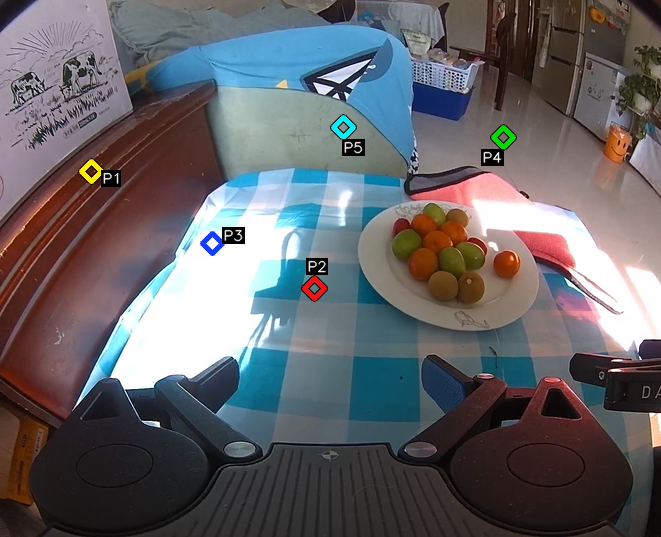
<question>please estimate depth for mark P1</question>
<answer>Roughly 7.8 inches.</answer>
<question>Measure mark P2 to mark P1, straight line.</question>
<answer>Roughly 9.8 inches.</answer>
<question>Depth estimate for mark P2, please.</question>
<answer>Roughly 12.3 inches.</answer>
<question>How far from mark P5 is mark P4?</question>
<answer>Roughly 59.8 inches.</answer>
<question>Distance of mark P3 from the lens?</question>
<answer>Roughly 15.0 inches.</answer>
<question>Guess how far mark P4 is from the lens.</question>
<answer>Roughly 55.8 inches.</answer>
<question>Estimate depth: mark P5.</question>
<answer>Roughly 16.5 inches.</answer>
